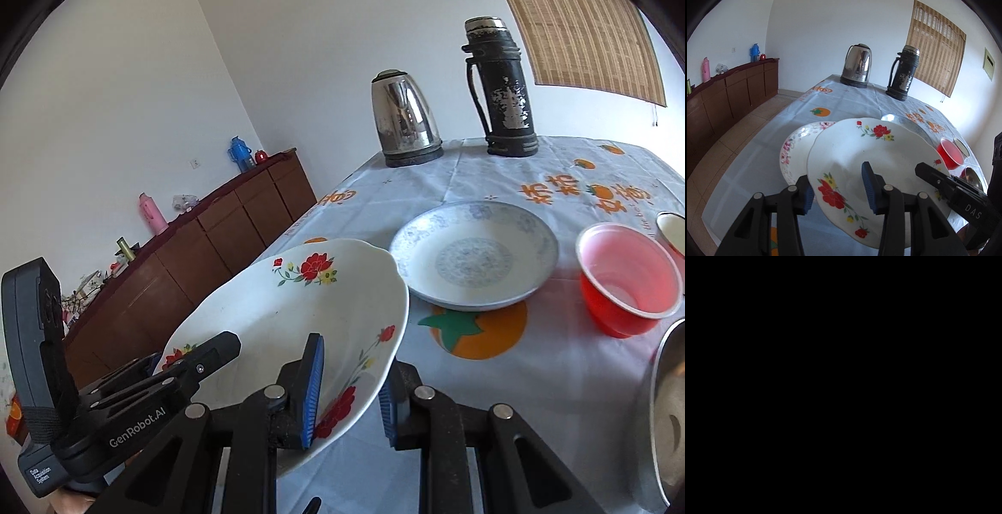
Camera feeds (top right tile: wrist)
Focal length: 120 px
how far away is the point at (912, 180) from the camera in this shot
Answer in millimetres. Answer: ~133 mm
how far away is the steel kettle at pixel (857, 65) from the camera in this shot
Answer in millimetres. Answer: ~556 mm
how far away is the point at (926, 82) from the camera in this shot
Answer in millimetres. Answer: ~1525 mm
how far away is the pink-flowered plate at pixel (797, 142) from the camera in this shot
Answer in millimetres. Answer: ~211 mm
how far away is the point at (918, 66) from the camera in this shot
Answer in millimetres. Answer: ~1426 mm
